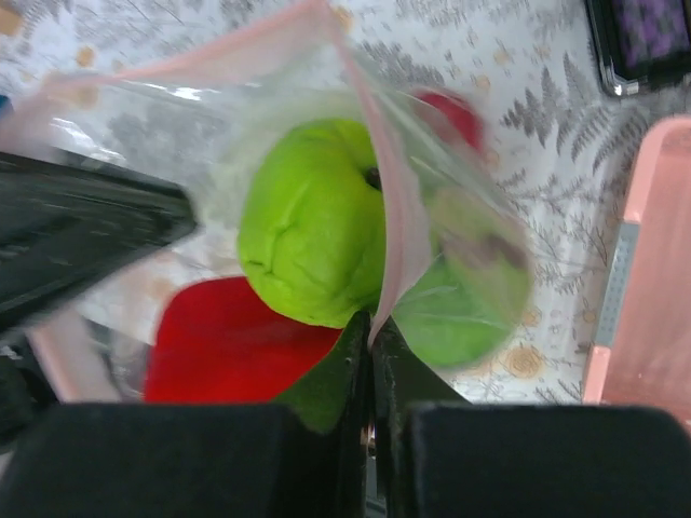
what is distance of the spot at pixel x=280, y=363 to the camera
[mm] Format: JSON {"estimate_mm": 183}
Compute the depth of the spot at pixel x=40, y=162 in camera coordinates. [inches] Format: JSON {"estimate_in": 5.1}
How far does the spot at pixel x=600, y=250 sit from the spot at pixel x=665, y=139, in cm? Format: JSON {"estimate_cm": 10.2}
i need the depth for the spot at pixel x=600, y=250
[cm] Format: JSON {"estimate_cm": 35.4}
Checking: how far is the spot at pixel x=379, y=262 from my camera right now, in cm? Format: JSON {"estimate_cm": 13.9}
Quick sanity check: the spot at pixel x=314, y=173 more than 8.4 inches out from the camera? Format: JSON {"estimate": false}
